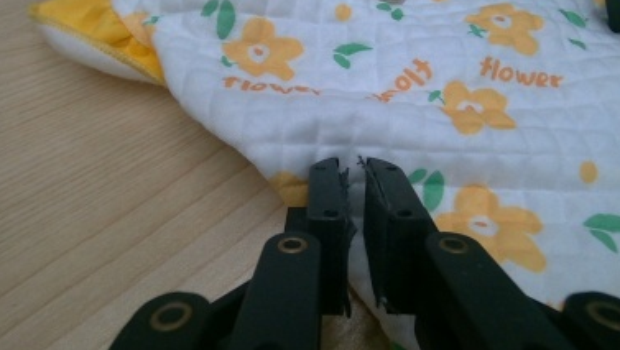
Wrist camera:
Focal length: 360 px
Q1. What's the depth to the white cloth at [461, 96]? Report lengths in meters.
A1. The depth is 0.121 m.

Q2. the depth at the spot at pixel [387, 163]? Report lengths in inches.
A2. Roughly 3.5 in from the viewpoint.

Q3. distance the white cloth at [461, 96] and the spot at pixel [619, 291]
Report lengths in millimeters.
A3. Close to 70 mm.

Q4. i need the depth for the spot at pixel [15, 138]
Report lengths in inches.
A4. That's 5.0 in.

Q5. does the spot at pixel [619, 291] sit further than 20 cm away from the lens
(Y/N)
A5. N.

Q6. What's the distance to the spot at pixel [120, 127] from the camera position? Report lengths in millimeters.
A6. I'd say 130 mm.

